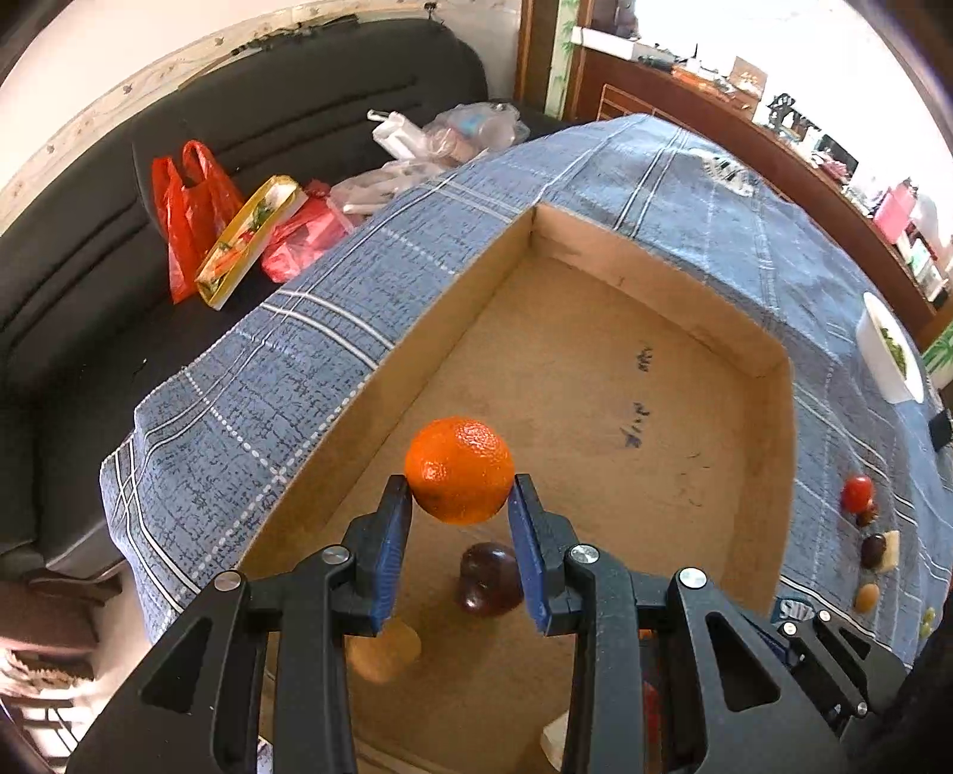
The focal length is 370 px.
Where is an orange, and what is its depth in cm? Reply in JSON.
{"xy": [458, 466], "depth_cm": 10.5}
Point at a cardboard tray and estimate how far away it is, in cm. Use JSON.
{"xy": [640, 399], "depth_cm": 18.4}
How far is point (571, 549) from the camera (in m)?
0.079
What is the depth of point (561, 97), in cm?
98.2
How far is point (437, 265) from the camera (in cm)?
22.1
